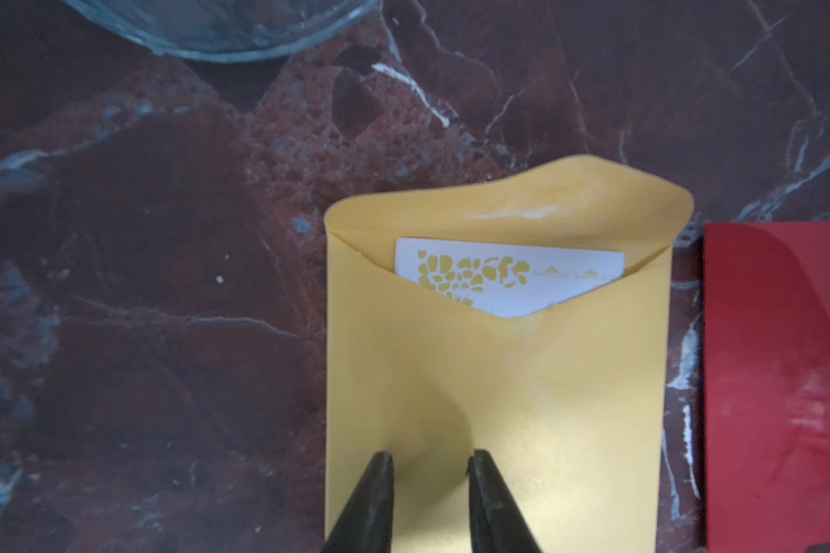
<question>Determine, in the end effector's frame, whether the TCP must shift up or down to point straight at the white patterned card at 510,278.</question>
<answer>Up</answer>
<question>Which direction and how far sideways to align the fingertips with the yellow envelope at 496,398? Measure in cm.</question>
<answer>2.0 cm to the right</answer>
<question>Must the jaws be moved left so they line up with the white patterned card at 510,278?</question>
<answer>No</answer>
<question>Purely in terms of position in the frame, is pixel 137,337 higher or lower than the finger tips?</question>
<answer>Higher</answer>
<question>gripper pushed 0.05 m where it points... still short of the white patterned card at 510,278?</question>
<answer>No</answer>
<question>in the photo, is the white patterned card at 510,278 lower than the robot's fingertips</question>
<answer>No</answer>
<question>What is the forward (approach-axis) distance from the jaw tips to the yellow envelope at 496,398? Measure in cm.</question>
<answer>1.3 cm</answer>
